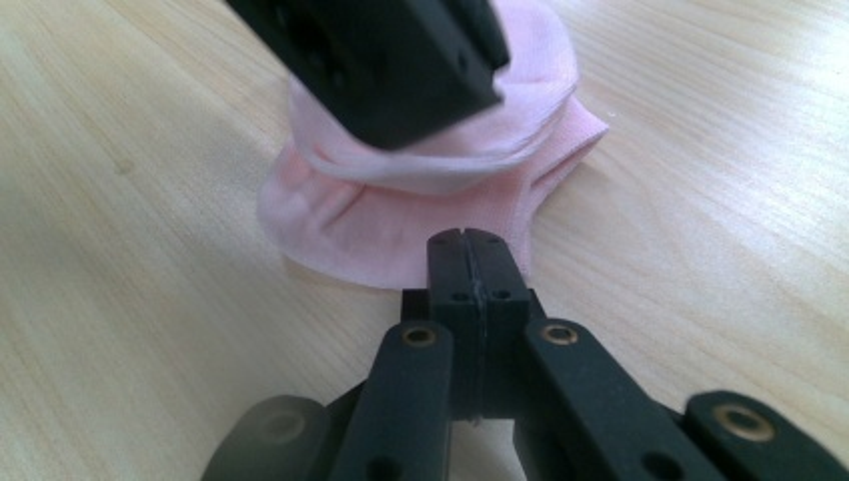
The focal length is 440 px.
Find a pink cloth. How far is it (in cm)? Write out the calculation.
Position in the image: (357, 201)
Opposite edges: (269, 233), (583, 108)
Size in pixels = sqrt((583 - 269)^2 + (233 - 108)^2) = 338 px
Real size ≈ 9.5 cm
Distance = focal length * real size / size in pixels = 440 * 9.5 / 338 = 12.4 cm
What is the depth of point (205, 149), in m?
0.14
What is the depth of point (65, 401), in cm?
9.8
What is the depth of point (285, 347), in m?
0.11
